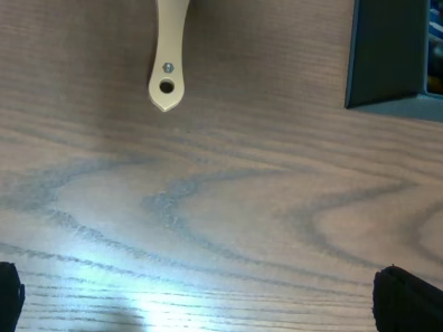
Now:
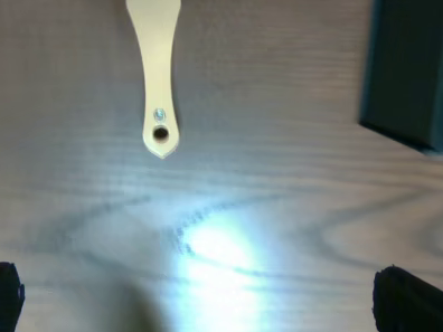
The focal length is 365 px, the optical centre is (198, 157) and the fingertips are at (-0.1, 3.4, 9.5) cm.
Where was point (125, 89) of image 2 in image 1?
[135, 48]
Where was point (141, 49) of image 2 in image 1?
[158, 7]
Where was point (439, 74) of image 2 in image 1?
[425, 19]
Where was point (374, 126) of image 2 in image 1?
[359, 104]
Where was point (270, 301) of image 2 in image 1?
[258, 295]
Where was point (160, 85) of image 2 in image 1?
[172, 42]
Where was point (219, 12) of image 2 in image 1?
out of view
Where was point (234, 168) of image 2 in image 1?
[230, 137]
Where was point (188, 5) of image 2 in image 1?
out of view
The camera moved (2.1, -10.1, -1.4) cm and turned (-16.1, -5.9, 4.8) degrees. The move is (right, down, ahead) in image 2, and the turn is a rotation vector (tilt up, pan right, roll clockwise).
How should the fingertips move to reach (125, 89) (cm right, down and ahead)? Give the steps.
In image 1: (135, 48)
Lens distortion: small
Corrected for the turn = (135, 48) rotated by (16.1, 5.9, -4.8) degrees = (153, -70)
Disparity in y = -70 - 89 = -159 px
Pixels from centre = -70 - 157 = -227 px
Depth = (focal length * move down - pixels from centre * move ahead) / disparity = (365 * (-10.1) - (-227) * (-1.4)) / (-159) = (-3686.5 - 317.8) / (-159) = -4004.3 / (-159) = 25.2 cm
Right of the camera = (x - centre x) * depth / focal length = (125 - 198) * 25.2 / 365 = -5.0 cm
Down from the camera = (y - centre y) * depth / focal length = (89 - 157) * 25.2 / 365 = -4.7 cm
Offset = (right, down, depth) - fingertips = (-5.0, -4.7, 25.2) - (-0.1, 3.4, 9.5) = (-4.9, -8.1, 15.7) cm
If I closed now, would that point be between the fingertips? no
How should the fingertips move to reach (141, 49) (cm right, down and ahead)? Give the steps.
In image 1: (158, 7)
Lens distortion: small
Corrected for the turn = (158, 7) rotated by (16.1, 5.9, -4.8) degrees = (173, -127)
Disparity in y = -127 - 49 = -176 px
Pixels from centre = -127 - 157 = -284 px
Depth = (focal length * move down - pixels from centre * move ahead) / disparity = (365 * (-10.1) - (-284) * (-1.4)) / (-176) = (-3686.5 - 397.6) / (-176) = -4084.1 / (-176) = 23.2 cm
Right of the camera = (x - centre x) * depth / focal length = (141 - 198) * 23.2 / 365 = -3.6 cm
Down from the camera = (y - centre y) * depth / focal length = (49 - 157) * 23.2 / 365 = -6.9 cm
Offset = (right, down, depth) - fingertips = (-3.6, -6.9, 23.2) - (-0.1, 3.4, 9.5) = (-3.5, -10.3, 13.7) cm
If I closed now, would that point be between the fingertips? no
